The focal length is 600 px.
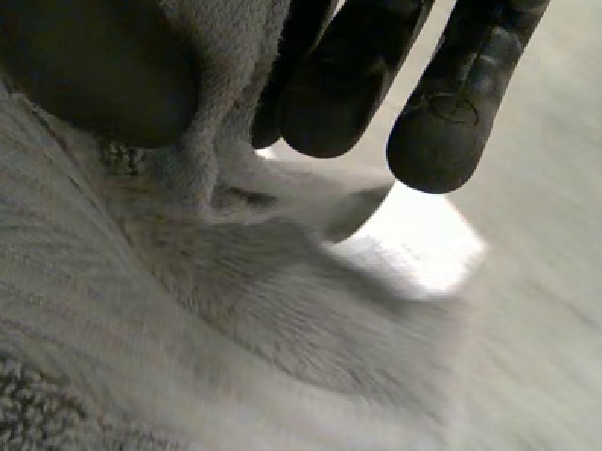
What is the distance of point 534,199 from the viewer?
0.575 meters

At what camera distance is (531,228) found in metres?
0.574

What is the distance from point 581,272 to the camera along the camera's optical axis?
1.810 feet

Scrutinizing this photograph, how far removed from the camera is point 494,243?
1.926 ft

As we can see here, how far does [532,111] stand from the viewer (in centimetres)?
58.4

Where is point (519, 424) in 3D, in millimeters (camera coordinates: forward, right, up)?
(561, 193, -177)

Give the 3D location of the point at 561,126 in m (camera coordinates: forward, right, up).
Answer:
(0.571, 0.239, 0.092)

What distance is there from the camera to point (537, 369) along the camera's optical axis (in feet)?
1.834

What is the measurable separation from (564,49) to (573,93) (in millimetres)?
44

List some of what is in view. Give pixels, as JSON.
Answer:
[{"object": "towel", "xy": [66, 353]}]

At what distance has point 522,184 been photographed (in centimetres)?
58.1

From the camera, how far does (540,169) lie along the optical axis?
57.5cm
